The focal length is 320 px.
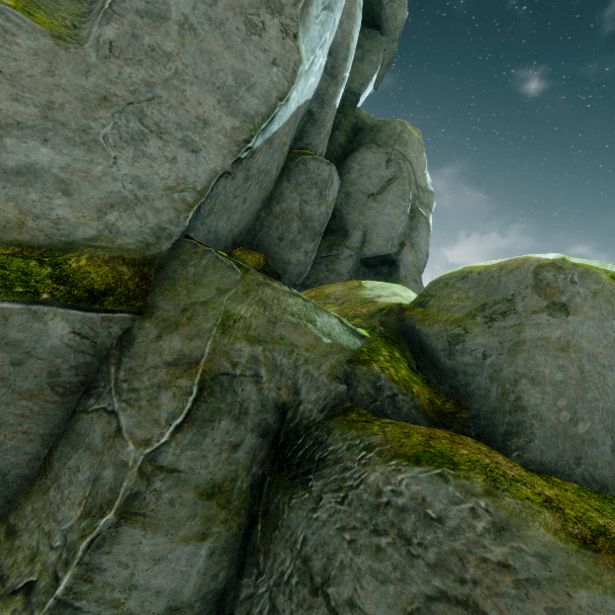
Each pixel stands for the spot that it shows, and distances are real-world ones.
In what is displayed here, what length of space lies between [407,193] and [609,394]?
27.4 feet

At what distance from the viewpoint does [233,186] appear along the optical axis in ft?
17.4

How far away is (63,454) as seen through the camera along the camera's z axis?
9.65 ft

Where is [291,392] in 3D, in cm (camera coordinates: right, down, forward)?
(-18, 91, 343)

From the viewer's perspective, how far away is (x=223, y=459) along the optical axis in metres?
2.93

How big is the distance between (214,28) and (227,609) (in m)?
7.23

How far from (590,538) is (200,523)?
298 cm

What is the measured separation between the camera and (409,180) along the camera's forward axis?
35.3 ft

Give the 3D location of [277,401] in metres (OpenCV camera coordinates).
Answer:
(-0.32, 1.00, 3.36)

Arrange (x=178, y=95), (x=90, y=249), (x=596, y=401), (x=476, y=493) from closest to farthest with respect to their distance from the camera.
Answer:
(x=476, y=493) < (x=596, y=401) < (x=90, y=249) < (x=178, y=95)

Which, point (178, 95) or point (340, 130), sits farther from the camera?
point (340, 130)

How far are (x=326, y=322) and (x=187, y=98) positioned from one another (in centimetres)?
386

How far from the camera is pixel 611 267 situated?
4.14m

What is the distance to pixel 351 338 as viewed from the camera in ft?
13.2

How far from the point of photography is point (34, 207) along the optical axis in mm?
3773

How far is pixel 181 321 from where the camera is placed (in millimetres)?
3320

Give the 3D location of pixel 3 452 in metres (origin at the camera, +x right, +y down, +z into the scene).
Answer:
(-2.79, 1.33, 2.93)

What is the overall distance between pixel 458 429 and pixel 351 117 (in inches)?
476

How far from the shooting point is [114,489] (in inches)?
98.2

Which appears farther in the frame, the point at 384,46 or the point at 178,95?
the point at 384,46

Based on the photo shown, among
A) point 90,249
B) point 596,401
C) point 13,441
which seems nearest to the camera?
point 13,441

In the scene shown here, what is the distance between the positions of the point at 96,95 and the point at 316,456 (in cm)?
525

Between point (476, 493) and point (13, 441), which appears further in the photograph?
point (13, 441)
